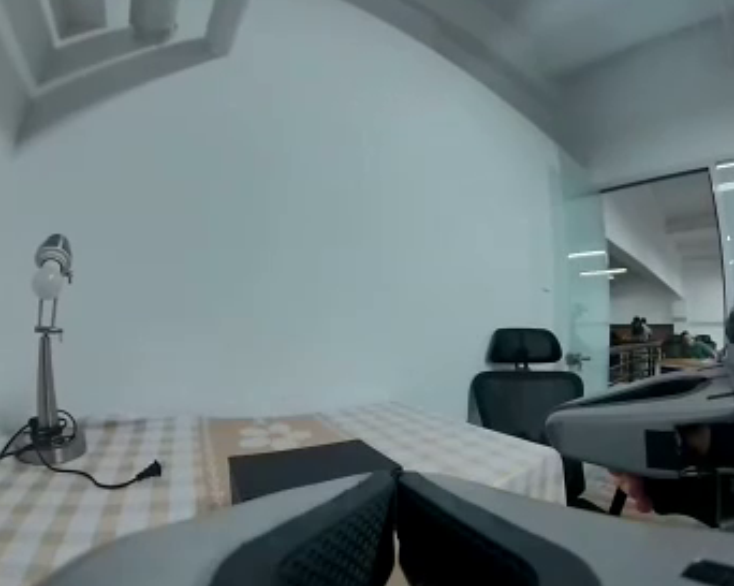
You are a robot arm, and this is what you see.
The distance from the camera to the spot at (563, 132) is 225 centimetres.
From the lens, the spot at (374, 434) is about 76 centimetres away.
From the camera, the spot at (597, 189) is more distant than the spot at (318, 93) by 119 centimetres.
